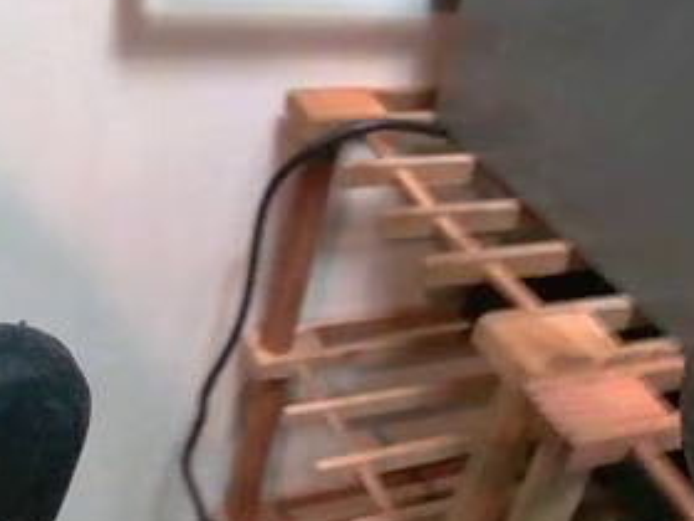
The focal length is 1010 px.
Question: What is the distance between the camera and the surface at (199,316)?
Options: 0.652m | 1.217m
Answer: 0.652m

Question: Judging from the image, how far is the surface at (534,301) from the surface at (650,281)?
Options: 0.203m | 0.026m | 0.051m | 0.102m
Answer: 0.051m

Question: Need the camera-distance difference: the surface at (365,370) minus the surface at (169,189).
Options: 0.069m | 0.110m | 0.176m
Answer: 0.110m

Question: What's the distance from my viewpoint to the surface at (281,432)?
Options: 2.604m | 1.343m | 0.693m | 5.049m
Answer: 0.693m

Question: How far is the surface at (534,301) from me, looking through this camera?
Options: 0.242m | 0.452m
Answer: 0.452m

